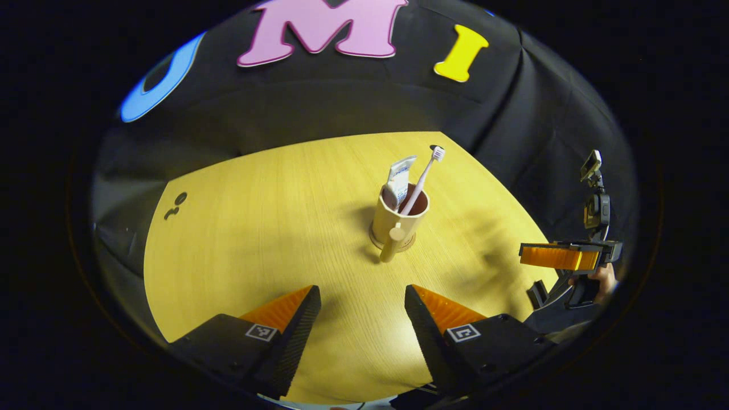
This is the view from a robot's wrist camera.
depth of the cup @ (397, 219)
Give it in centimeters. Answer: About 24.9 centimeters
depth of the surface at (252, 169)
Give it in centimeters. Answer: About 43.9 centimeters
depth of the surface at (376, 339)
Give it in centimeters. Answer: About 21.9 centimeters
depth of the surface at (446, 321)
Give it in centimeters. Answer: About 8.0 centimeters
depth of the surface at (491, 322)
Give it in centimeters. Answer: About 6.1 centimeters
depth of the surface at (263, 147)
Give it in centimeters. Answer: About 46.4 centimeters
